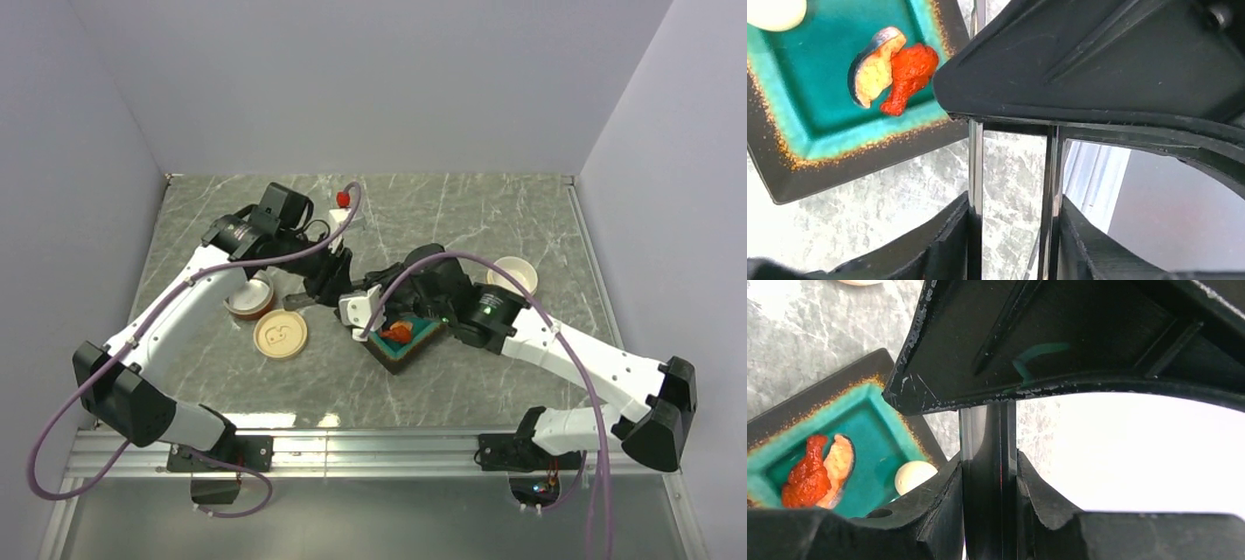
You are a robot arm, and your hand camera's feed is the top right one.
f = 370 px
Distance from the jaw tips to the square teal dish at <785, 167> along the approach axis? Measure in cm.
9.8 cm
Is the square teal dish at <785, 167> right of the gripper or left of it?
left
